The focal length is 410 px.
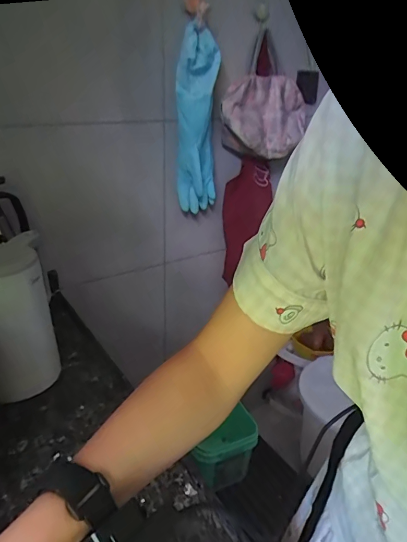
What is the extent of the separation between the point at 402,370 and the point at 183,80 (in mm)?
870

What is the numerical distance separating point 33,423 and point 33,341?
179 mm

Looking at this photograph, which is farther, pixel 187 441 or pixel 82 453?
pixel 187 441

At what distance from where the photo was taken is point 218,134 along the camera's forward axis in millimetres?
1101

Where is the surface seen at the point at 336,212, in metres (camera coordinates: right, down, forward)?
(0.090, -0.039, 0.280)

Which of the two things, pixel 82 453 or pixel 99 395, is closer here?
pixel 82 453

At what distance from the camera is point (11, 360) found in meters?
0.788

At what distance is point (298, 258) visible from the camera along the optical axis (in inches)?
11.95

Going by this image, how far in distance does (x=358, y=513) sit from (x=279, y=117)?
986 millimetres

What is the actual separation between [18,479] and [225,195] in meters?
0.871

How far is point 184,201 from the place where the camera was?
3.664 ft

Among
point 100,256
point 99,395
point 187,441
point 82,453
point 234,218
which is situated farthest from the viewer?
point 234,218

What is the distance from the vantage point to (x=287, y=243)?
0.302 meters

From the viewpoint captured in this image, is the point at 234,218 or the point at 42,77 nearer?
the point at 42,77

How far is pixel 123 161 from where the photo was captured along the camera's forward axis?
101.2cm

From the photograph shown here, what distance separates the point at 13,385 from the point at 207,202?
666mm

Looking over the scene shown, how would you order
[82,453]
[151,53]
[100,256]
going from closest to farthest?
[82,453], [151,53], [100,256]

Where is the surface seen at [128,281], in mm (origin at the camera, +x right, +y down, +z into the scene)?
(-213, 29, 1174)

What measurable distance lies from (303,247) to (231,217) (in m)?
0.963

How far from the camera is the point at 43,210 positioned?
90.3 cm

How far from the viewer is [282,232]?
0.992 feet

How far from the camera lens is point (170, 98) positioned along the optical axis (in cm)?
105.3

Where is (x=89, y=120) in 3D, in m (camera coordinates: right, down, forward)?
(-0.247, -0.327, 0.899)
